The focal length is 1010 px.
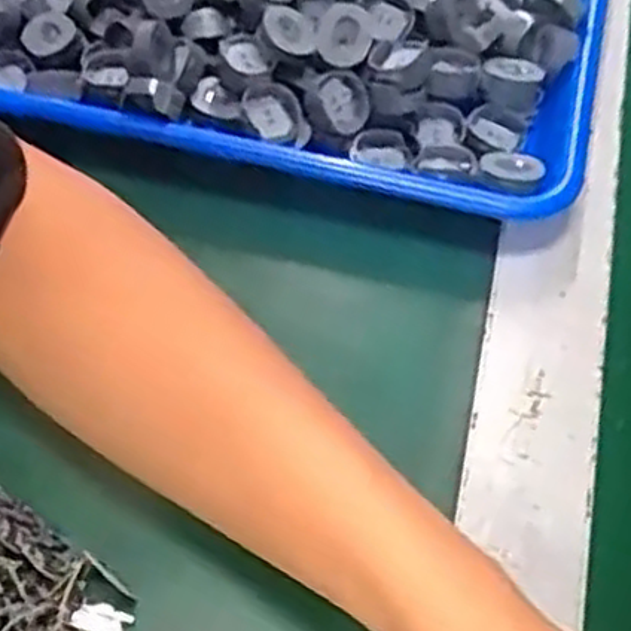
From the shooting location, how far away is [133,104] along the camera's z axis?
0.46 metres

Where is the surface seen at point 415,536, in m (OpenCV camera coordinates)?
(0.030, 0.067, 0.301)

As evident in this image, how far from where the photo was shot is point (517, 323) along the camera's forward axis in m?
0.43

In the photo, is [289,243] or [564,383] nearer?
[564,383]

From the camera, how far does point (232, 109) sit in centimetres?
46.6

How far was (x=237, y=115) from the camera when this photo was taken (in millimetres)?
463

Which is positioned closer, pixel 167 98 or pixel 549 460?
pixel 549 460

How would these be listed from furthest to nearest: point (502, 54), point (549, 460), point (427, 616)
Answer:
point (502, 54) > point (549, 460) > point (427, 616)

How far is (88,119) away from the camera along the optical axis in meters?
0.47

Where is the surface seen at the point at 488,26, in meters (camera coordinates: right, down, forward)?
(0.083, -0.138, 0.495)

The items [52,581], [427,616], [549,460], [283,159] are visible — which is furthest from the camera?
[283,159]

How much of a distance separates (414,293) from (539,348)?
0.198 ft

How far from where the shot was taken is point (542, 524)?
378 millimetres

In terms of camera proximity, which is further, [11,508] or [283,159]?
[283,159]

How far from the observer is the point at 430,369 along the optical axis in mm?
436

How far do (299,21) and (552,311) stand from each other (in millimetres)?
180

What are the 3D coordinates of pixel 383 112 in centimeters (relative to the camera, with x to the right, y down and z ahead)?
(3.1, -9.3, 47.3)

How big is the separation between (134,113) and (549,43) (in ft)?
0.67

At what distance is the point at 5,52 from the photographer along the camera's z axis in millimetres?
499

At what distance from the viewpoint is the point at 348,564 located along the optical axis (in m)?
0.30

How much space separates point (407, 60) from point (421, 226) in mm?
78

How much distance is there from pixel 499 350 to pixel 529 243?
2.44 inches

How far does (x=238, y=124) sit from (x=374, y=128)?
2.55 inches
